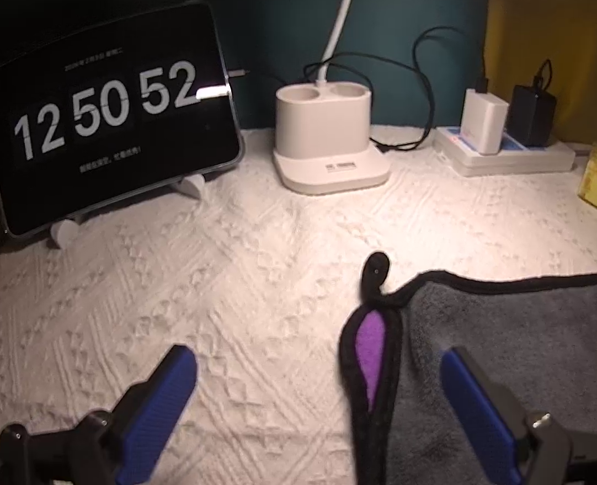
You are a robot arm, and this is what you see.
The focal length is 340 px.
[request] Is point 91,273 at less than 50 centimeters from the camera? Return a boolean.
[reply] true
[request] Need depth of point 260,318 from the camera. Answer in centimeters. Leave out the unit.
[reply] 19.5
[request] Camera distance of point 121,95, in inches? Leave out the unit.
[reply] 10.3
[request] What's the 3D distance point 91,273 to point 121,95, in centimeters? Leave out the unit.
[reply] 16.4
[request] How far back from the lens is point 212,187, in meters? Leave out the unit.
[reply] 0.307
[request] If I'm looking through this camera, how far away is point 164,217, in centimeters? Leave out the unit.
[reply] 27.5
